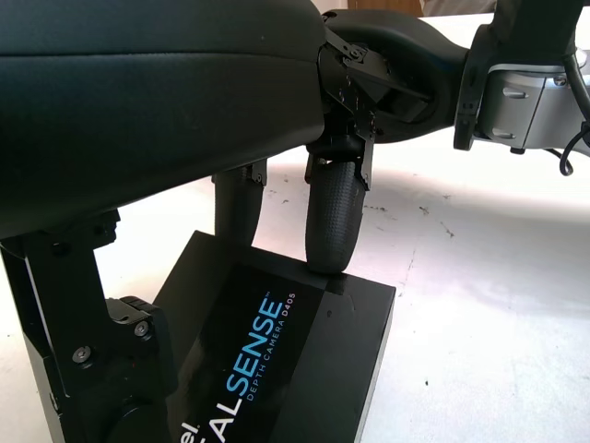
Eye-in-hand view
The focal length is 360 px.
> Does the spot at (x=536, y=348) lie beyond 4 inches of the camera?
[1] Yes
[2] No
1
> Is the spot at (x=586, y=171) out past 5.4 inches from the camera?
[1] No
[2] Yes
2
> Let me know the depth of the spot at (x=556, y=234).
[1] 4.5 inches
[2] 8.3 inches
2
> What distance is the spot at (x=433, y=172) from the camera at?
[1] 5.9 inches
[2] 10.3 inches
2
